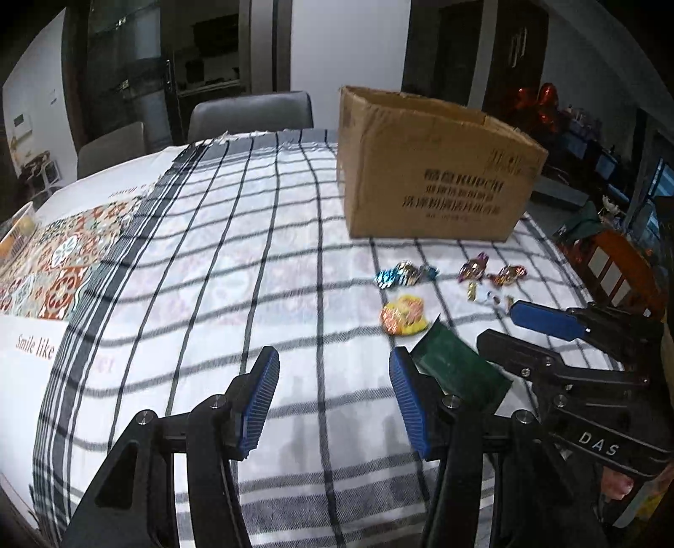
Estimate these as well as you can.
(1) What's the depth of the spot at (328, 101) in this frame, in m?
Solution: 1.136 m.
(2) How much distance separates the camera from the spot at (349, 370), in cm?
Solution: 18.9 cm.
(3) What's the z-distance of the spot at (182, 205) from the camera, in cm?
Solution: 33.8 cm.
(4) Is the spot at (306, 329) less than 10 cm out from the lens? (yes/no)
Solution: No.
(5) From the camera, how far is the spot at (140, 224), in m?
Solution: 0.308 m.
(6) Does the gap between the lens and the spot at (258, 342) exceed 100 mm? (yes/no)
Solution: Yes.
